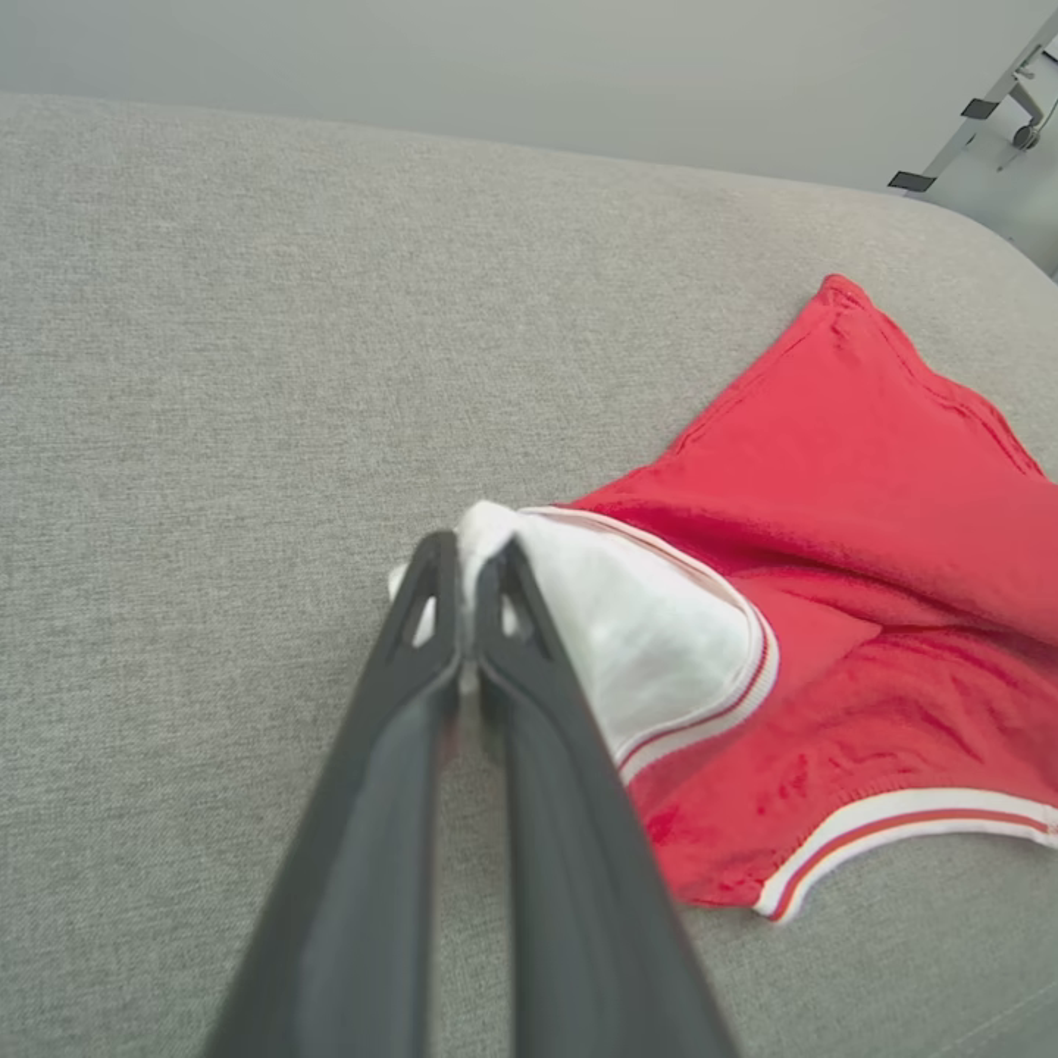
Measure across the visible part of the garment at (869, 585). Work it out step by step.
Actual size ≈ 21.4 cm
Edges: (736, 380), (1035, 841)
Size in the image = √((1035 - 736)² + (841 - 380)²) = 549 px
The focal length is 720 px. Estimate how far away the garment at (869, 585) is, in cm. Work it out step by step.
Depth = focal length · actual size / size in the image = 720 · 21.4 / 549 = 28.1 cm
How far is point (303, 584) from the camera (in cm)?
22.6
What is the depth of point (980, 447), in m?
0.359
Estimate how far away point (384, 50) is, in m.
0.590
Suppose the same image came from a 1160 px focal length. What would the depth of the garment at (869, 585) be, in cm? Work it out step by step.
Depth = focal length · actual size / size in the image = 1160 · 21.4 / 549 = 45.2 cm
